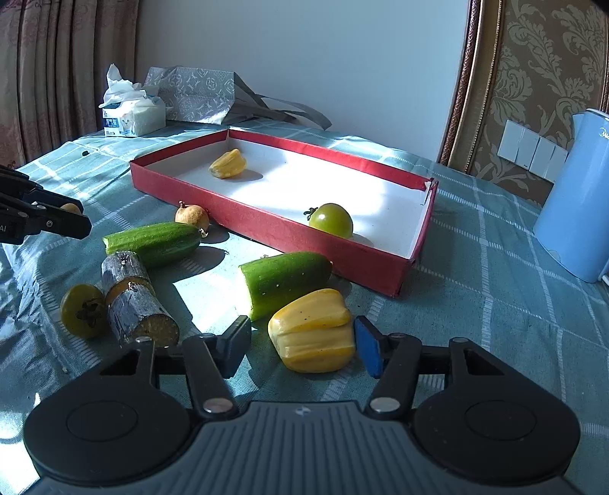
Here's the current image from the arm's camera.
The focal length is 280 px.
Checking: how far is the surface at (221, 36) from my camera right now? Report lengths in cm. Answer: 70.7 cm
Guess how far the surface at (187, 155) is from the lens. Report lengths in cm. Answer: 35.0 cm
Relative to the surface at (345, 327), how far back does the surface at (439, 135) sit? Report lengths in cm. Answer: 45.0 cm
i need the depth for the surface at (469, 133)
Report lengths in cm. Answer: 50.0 cm
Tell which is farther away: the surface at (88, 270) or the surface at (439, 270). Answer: The surface at (439, 270)
